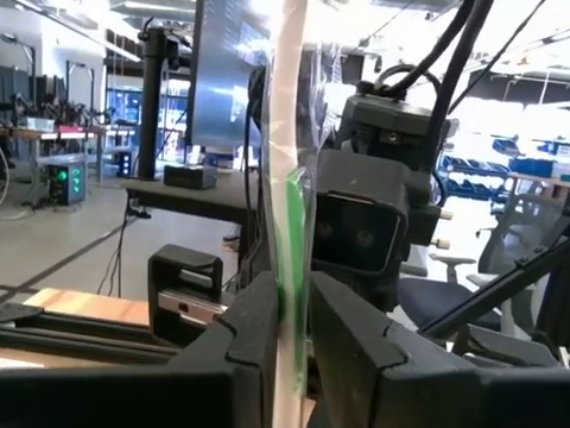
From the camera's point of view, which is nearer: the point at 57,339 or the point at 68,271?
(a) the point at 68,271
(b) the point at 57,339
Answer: (b)
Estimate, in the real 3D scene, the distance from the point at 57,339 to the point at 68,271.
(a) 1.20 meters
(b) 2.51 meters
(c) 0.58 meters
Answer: (b)
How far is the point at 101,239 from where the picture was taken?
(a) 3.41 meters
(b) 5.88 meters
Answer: (a)
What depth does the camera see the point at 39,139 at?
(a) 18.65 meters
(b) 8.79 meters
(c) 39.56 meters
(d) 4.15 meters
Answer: (d)
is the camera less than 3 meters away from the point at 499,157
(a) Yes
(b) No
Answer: (b)
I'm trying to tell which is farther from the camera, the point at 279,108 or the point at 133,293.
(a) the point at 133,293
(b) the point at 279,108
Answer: (a)
